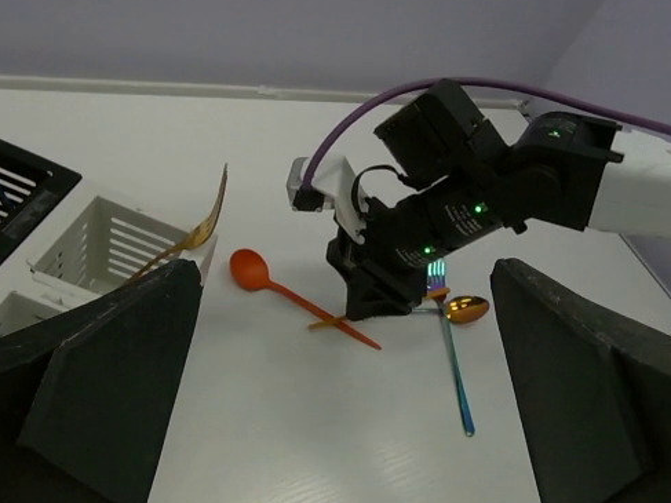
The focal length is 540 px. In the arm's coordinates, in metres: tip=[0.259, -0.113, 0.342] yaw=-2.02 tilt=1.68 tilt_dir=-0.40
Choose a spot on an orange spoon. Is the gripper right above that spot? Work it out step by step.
Orange spoon: pixel (250, 272)
Going straight down, the gripper lands: below the picture
Offset right in the picture ~ 0.006 m
Offset up in the picture ~ 0.244 m
Picture right, in the arm's axes = (cos(yaw), sin(yaw)) = (cos(-2.02), sin(-2.02)) = (-0.434, -0.901)
Picture up, in the arm's axes = (-sin(yaw), cos(yaw)) = (0.901, -0.434)
Move = offset right * picture right + offset up * picture up = 0.006 * (-0.434, -0.901) + 0.244 * (0.901, -0.434) = (0.217, -0.111) m
Goal = tip + move = (0.259, -0.113) + (0.217, -0.111) = (0.476, -0.224) m
Distance to move = sqrt(0.217**2 + (-0.111)**2) = 0.244 m
Lined up (within 0.02 m)? 0.244 >= 0.02, so no
